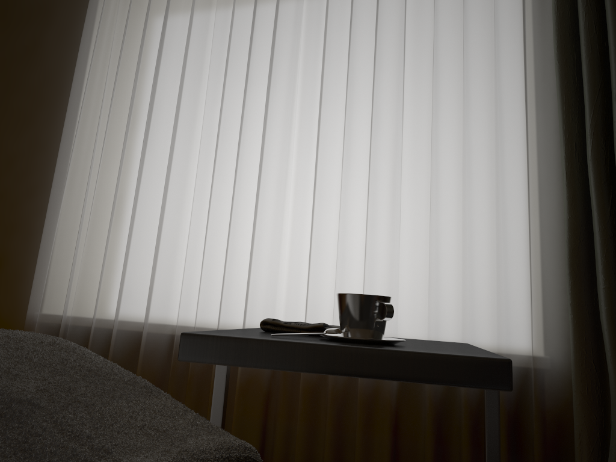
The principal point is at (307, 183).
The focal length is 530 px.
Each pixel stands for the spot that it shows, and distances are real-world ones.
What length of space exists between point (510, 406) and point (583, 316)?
1.18 ft

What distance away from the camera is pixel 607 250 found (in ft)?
4.90

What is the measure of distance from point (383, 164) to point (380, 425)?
0.89 m

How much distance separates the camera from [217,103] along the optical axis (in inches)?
89.7

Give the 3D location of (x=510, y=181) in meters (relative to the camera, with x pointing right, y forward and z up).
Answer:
(0.69, 1.82, 0.00)

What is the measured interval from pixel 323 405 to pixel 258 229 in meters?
0.67

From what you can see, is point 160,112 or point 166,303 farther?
point 160,112

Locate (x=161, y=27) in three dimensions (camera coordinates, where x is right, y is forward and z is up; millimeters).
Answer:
(-689, 2498, 733)

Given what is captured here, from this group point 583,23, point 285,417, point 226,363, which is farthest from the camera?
point 285,417

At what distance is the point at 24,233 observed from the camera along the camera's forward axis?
8.34ft

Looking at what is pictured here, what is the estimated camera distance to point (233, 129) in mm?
2223

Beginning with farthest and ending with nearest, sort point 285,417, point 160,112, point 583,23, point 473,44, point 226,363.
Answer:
1. point 160,112
2. point 473,44
3. point 285,417
4. point 583,23
5. point 226,363

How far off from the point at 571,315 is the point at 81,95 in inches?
88.4

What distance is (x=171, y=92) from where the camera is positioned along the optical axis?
2.38 m

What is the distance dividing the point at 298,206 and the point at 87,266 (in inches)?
37.8

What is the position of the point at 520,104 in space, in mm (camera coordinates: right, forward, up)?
(753, 1886, 278)

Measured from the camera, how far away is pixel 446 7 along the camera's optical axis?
2.06 metres

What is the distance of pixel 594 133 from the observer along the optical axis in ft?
5.17

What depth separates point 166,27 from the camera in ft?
8.04

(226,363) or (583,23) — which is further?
(583,23)

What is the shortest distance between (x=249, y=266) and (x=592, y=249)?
1154 mm

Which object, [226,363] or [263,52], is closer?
[226,363]

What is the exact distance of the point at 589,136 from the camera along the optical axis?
1584 mm
